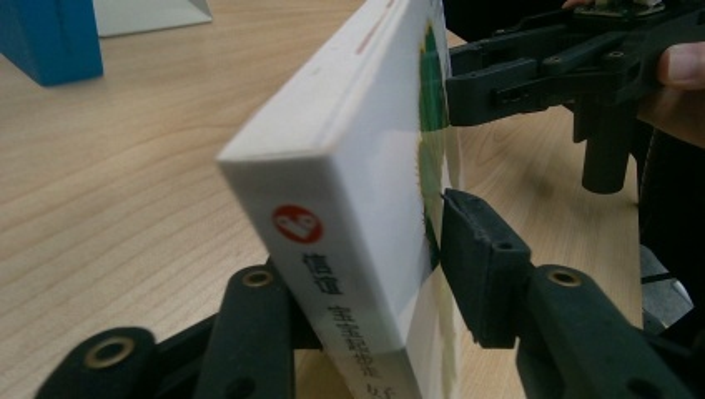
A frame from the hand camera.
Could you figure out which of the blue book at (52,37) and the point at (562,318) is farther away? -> the blue book at (52,37)
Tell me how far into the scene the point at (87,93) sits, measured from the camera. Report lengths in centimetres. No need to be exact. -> 18 centimetres
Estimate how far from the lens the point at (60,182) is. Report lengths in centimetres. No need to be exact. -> 14 centimetres
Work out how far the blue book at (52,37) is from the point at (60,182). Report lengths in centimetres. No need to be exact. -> 7 centimetres
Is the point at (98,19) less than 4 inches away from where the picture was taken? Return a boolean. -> false
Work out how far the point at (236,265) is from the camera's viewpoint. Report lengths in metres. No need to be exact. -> 0.15 metres
